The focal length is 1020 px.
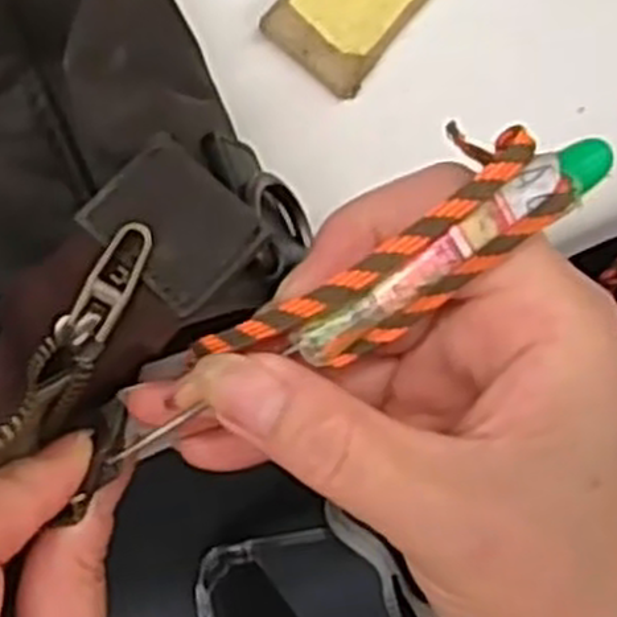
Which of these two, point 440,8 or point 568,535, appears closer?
point 568,535

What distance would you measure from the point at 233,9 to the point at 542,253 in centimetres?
12.2

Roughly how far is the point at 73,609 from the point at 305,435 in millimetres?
69

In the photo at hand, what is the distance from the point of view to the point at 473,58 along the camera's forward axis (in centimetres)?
28.6

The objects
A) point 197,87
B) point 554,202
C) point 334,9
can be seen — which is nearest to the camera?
point 554,202

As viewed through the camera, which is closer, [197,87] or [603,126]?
[197,87]

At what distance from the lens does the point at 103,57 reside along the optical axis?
24.1 cm

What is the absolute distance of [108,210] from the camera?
0.711 feet

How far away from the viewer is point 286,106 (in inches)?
11.19

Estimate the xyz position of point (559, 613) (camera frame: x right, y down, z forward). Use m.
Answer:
(0.051, 0.062, 0.206)

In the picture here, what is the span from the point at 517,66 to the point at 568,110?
18mm

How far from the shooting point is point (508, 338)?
0.21 metres

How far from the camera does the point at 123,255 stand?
0.21 m

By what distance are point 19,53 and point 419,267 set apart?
0.11m

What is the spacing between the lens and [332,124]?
283mm

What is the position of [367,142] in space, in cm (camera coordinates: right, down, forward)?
(1.6, -4.4, 28.2)

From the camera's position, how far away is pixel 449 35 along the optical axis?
0.943 ft

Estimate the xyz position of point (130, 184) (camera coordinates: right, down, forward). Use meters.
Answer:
(-0.038, -0.026, 0.218)

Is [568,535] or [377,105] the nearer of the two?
[568,535]

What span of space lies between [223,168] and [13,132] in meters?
0.06

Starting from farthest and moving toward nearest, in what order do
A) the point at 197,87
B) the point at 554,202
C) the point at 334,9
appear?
the point at 334,9
the point at 197,87
the point at 554,202

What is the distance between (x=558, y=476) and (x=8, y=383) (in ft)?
0.36

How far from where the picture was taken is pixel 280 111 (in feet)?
0.93
